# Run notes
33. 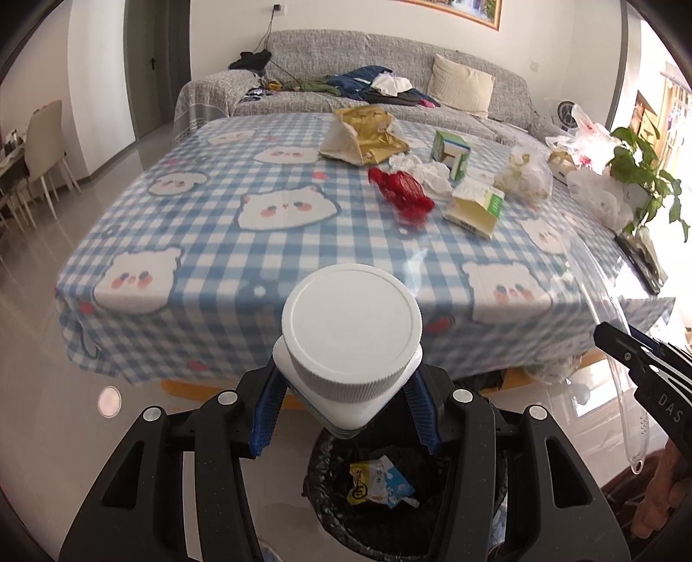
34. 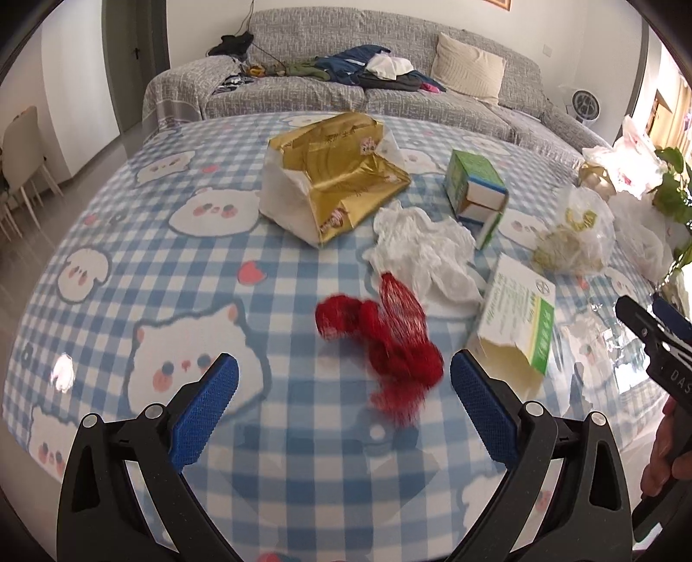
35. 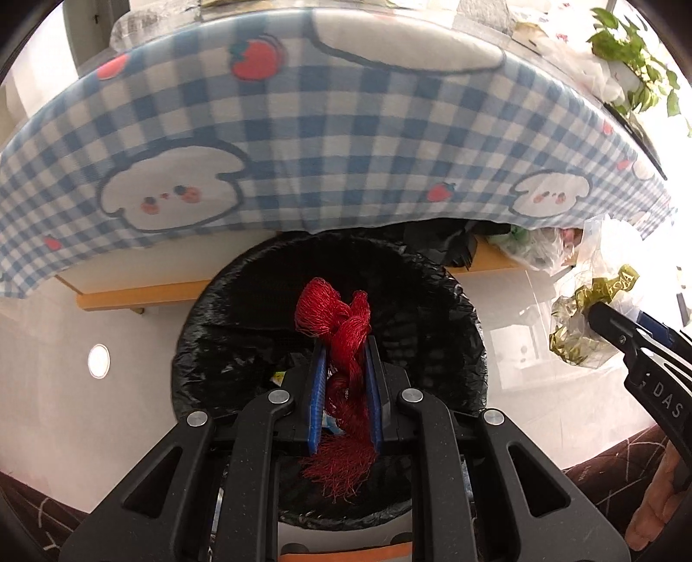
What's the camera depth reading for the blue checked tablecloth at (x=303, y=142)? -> About 13.3 cm.
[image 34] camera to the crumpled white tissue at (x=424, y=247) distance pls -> Estimated at 17.8 cm.
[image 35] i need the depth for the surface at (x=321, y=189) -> It's 17.0 cm away.
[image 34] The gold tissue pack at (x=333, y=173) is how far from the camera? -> The gold tissue pack at (x=333, y=173) sits about 23.9 cm away.
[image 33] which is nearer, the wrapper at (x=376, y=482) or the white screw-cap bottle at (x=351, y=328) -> The white screw-cap bottle is closer.
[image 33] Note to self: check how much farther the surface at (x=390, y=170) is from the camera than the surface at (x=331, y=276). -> The surface at (x=390, y=170) is farther by 25.6 cm.
